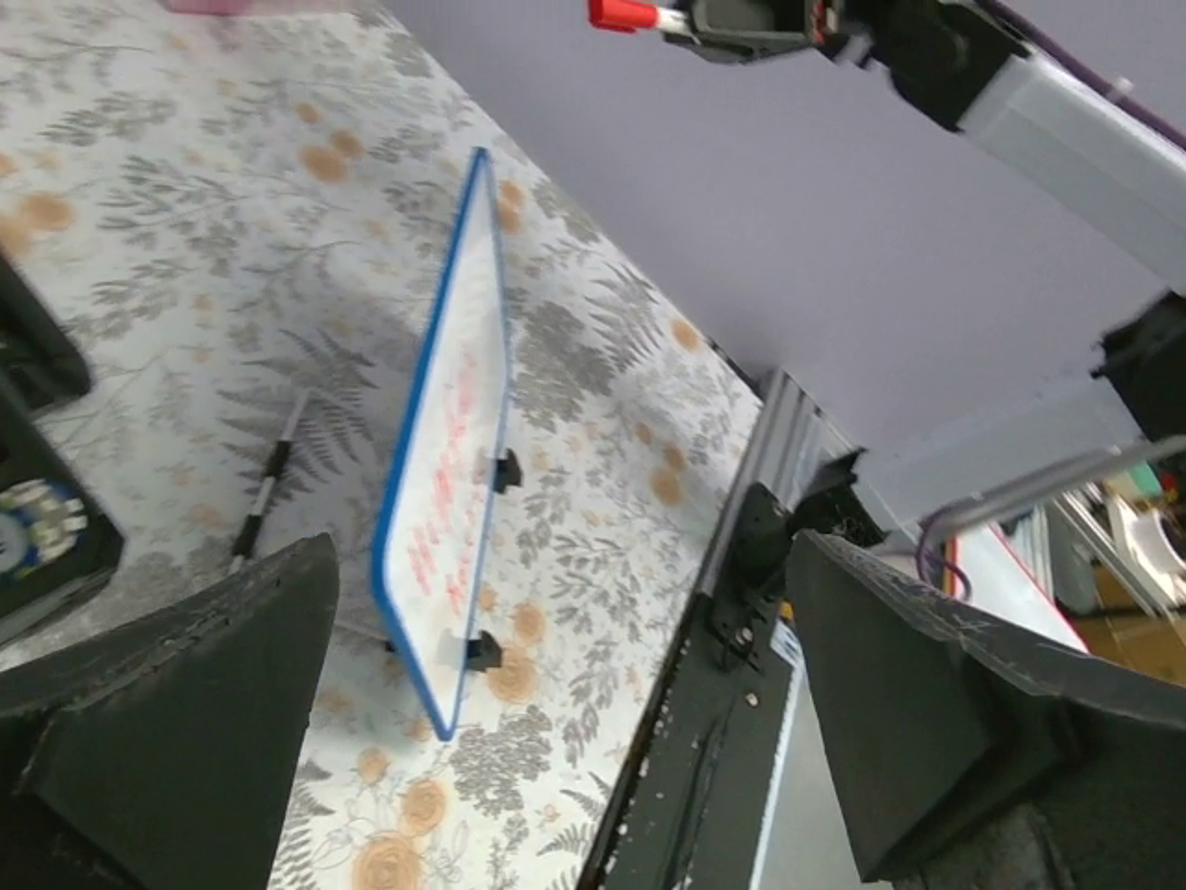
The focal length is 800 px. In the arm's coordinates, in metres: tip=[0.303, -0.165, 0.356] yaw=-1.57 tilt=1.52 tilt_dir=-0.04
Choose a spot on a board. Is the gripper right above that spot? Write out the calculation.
Board: at (432, 527)
Spot straight below the gripper: (150, 839)
Gap right in the picture ≈ 0.062 m
Gap up in the picture ≈ 0.124 m
Picture right, in the arm's axes = (cos(yaw), sin(yaw)) = (cos(-1.57), sin(-1.57)) = (0.001, -1.000)
Picture up, in the arm's axes = (-sin(yaw), cos(yaw)) = (1.000, 0.001)
Move = gap right × picture right + gap up × picture up = 0.062 × (0.001, -1.000) + 0.124 × (1.000, 0.001) = (0.124, -0.062) m
New position = tip + move = (0.303, -0.165) + (0.124, -0.062) = (0.427, -0.227) m
Length of the move = √(0.124² + (-0.062)²) = 0.139 m
Lined up (within 0.02 m)? 0.139 ≥ 0.02, so no
